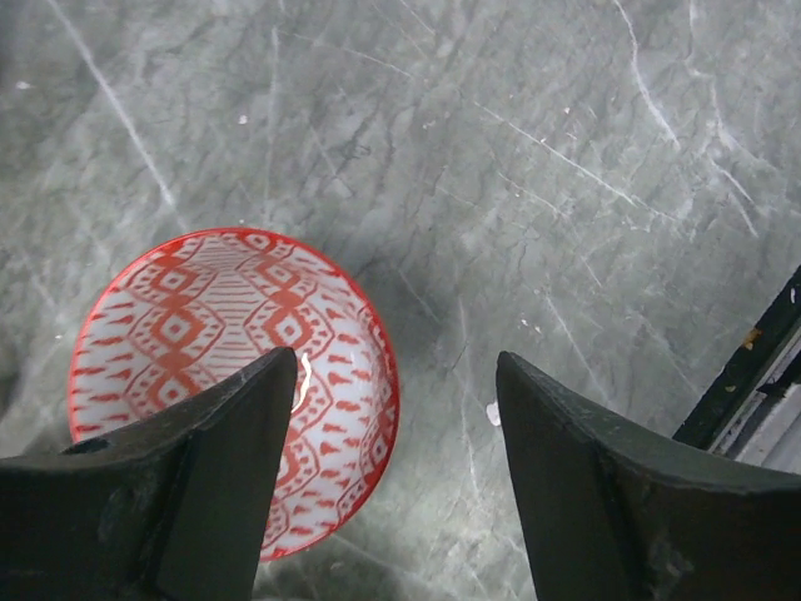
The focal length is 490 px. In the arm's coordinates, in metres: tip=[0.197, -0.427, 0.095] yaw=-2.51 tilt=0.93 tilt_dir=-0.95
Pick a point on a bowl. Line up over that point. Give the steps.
Bowl: at (218, 297)
Going straight down, the gripper lands at: (403, 355)
Offset right in the image ≈ -0.079 m
Offset up in the image ≈ 0.026 m
Image right, in the arm's axes = (cos(yaw), sin(yaw)) = (cos(-2.51), sin(-2.51)) = (-0.807, -0.590)
Image up, in the arm's axes = (-sin(yaw), cos(yaw)) = (0.590, -0.807)
Move = offset right × image right + offset up × image up = -0.079 × (-0.807, -0.590) + 0.026 × (0.590, -0.807) = (0.079, 0.026) m
Target = tip + move = (0.197, -0.427) + (0.079, 0.026) = (0.276, -0.401) m
Length of the move = √(0.079² + 0.026²) = 0.083 m
Lined up before the move (within 0.02 m)? 0.083 ≥ 0.02, so no
